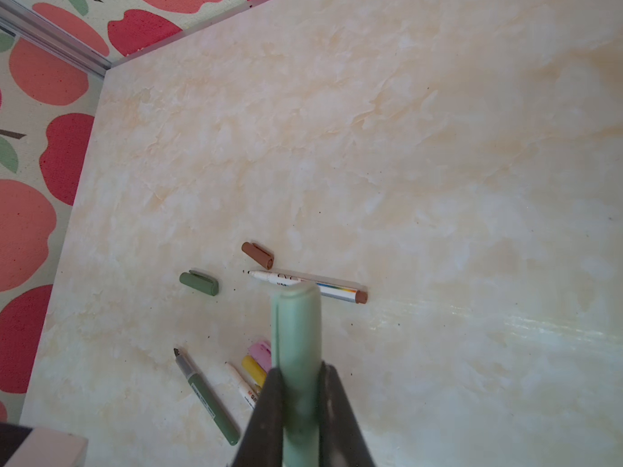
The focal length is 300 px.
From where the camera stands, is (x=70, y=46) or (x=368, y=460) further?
(x=70, y=46)

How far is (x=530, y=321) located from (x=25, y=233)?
2.505 feet

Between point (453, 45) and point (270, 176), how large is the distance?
21.1 centimetres

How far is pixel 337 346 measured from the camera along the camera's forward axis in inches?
10.82

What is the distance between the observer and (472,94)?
24.9 cm

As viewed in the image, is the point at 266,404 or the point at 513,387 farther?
the point at 513,387

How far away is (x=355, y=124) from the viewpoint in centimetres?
29.7

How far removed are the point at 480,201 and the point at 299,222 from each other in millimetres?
161

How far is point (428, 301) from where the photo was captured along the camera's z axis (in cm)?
24.5

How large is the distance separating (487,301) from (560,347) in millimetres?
45

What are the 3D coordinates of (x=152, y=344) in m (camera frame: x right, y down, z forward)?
(-0.203, 0.131, 0.389)

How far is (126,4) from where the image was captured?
18.59 inches

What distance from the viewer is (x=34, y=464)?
0.356 ft

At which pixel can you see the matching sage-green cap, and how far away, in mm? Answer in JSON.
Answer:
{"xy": [296, 326], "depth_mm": 83}

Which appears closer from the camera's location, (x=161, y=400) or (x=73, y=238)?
(x=161, y=400)

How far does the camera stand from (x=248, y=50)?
39.0 cm

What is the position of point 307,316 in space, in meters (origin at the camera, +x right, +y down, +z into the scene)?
(-0.001, 0.021, 0.084)

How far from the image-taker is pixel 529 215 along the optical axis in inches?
8.71
